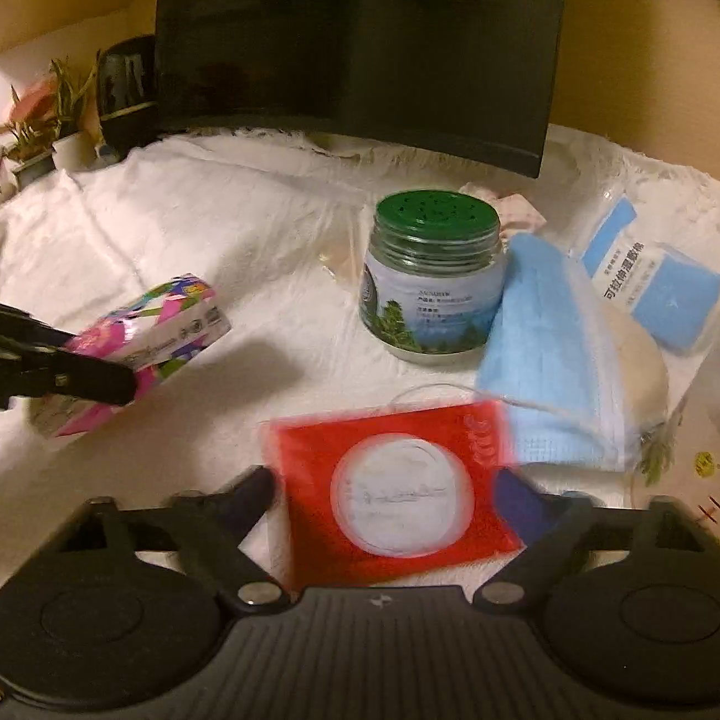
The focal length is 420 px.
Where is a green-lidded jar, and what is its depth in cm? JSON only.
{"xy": [432, 277], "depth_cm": 19.4}
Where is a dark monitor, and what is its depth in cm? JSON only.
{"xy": [354, 72], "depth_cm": 30.4}
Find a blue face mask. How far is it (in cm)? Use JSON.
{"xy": [543, 344], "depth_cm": 17.9}
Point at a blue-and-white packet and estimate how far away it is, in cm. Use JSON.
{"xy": [648, 283], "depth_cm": 23.3}
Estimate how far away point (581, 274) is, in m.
0.24
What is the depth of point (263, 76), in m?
0.37
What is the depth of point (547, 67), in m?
0.21
